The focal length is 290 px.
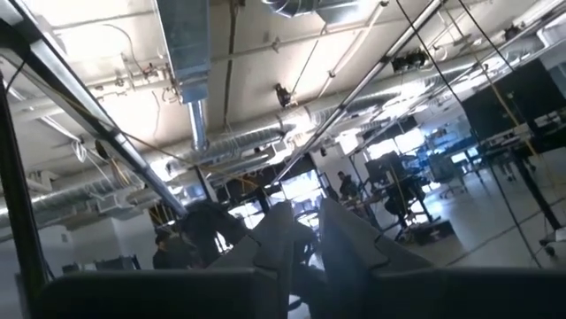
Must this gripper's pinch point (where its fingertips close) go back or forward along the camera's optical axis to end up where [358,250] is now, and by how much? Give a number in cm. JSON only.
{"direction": "back", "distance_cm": 4.2}

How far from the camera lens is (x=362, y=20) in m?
3.338

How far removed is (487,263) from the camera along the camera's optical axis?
274.1cm

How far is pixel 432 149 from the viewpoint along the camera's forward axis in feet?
15.356

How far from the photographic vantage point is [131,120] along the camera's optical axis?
133.31 inches

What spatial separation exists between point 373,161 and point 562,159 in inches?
87.95

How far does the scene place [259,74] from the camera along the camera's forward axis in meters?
3.599

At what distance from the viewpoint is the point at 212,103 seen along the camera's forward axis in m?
3.792

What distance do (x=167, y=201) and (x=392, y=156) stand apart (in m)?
3.659

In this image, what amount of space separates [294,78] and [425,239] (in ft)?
9.630

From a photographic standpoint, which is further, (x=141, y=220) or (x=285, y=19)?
(x=141, y=220)

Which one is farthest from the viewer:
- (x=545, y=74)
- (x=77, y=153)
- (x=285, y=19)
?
(x=77, y=153)

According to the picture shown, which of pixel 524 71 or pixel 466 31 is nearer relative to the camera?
pixel 524 71

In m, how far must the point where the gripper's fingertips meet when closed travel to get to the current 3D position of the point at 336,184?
4.853

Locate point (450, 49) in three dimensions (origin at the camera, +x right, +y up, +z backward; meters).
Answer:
(2.681, 1.766, -4.478)

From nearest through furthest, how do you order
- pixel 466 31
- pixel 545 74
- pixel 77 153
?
pixel 545 74 → pixel 77 153 → pixel 466 31

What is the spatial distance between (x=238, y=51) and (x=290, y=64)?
0.799 metres

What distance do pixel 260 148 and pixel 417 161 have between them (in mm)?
2656

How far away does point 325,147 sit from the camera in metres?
5.097

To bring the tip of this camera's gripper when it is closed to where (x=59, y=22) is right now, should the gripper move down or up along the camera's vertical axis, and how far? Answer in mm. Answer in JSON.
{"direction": "up", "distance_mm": 1038}

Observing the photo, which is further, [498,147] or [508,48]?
[508,48]

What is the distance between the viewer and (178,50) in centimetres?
230.2

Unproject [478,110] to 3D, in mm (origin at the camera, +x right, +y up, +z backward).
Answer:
(1872, 484, -2694)

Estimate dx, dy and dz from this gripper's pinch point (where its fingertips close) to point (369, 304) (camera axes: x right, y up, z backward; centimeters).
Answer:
(0.8, -1.2, 4.8)

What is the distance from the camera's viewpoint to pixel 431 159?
461.9 cm

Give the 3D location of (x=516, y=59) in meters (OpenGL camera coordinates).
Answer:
(3.641, 1.562, -4.370)

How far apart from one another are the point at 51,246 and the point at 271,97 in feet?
12.945
